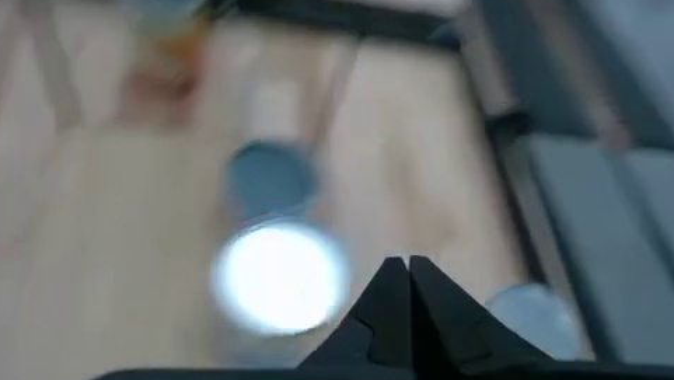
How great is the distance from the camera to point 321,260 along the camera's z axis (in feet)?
0.809

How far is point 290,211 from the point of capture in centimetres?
32.0

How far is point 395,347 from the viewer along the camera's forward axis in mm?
64

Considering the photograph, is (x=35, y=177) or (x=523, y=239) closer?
(x=35, y=177)

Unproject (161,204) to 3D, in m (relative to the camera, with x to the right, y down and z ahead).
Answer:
(-0.154, 0.013, 0.407)

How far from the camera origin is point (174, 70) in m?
0.471

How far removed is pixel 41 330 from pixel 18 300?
3.0 cm

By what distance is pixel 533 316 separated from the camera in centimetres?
31.5

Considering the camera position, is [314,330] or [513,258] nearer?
[314,330]

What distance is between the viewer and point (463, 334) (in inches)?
2.61

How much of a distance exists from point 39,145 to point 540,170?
21.91 inches

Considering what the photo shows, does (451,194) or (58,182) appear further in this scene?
(451,194)

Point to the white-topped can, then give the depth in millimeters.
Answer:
(280, 276), 235 millimeters

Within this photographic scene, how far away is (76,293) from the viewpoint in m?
0.344

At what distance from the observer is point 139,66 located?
0.505m

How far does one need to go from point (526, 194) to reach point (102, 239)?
43.3cm

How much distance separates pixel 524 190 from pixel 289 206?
319mm

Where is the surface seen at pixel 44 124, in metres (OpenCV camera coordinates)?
(-0.271, -0.061, 0.432)
